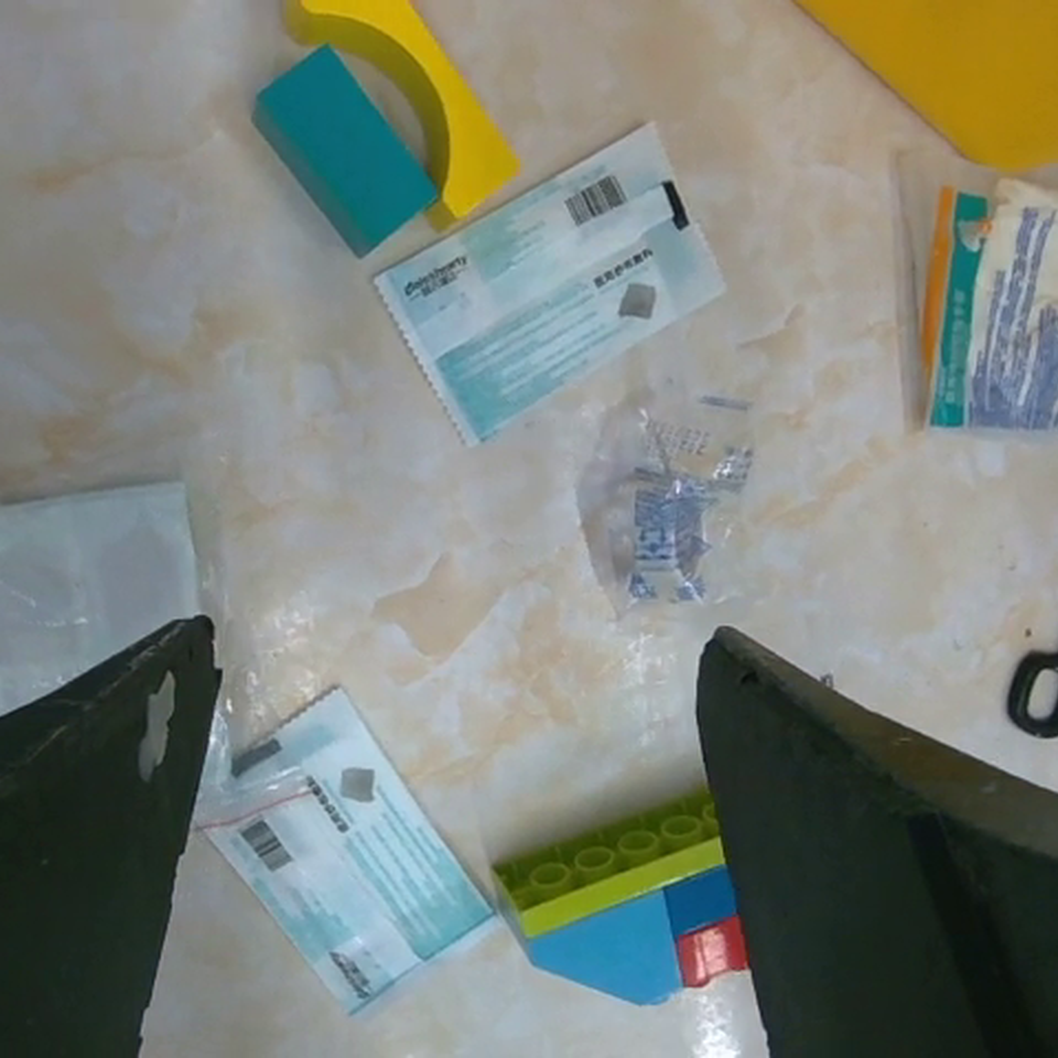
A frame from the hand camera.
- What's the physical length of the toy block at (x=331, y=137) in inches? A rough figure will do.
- My estimate is 2 in.
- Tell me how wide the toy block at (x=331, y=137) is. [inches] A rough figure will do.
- About 1 in.
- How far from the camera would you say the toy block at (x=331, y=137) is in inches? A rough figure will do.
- It's 10 in away.
